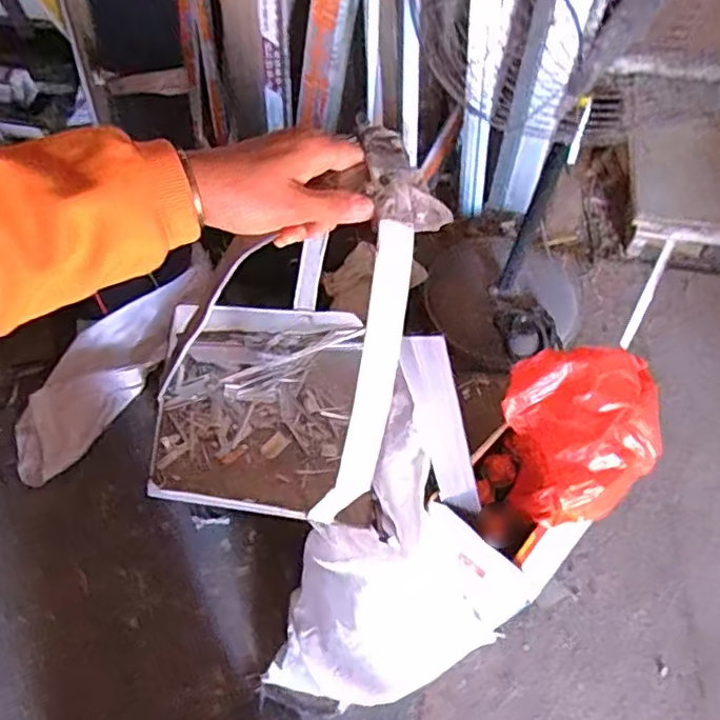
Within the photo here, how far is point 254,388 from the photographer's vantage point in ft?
2.737

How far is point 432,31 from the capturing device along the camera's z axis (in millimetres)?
1685

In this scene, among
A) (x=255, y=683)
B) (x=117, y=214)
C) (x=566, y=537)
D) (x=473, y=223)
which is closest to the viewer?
(x=117, y=214)

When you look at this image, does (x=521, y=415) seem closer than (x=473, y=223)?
Yes

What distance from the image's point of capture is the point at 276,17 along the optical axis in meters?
1.547

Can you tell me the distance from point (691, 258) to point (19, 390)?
1.773 metres

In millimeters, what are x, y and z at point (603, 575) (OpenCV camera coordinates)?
(524, 463, 1348)

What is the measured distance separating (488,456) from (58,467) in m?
0.995

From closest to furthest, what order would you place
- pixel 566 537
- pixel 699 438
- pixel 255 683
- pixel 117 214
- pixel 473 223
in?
1. pixel 117 214
2. pixel 566 537
3. pixel 255 683
4. pixel 699 438
5. pixel 473 223

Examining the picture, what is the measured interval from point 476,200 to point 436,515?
1.080m

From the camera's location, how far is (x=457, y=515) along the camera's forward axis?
40.04 inches

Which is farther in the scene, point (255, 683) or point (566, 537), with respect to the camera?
point (255, 683)

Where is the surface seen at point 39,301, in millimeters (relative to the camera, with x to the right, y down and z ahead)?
(-192, -35, 375)

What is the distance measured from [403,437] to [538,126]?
3.694 ft

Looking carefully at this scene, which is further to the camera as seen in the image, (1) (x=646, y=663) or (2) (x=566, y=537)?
(1) (x=646, y=663)

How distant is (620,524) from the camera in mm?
1400

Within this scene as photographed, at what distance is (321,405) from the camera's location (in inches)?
32.98

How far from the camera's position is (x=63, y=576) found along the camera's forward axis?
1.376 meters

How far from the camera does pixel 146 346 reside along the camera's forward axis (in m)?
1.541

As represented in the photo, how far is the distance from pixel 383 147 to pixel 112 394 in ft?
4.179

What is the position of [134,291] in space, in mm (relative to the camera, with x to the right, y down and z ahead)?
(-554, -169, 1537)

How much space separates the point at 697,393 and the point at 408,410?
104.6cm

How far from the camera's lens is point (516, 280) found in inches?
61.92
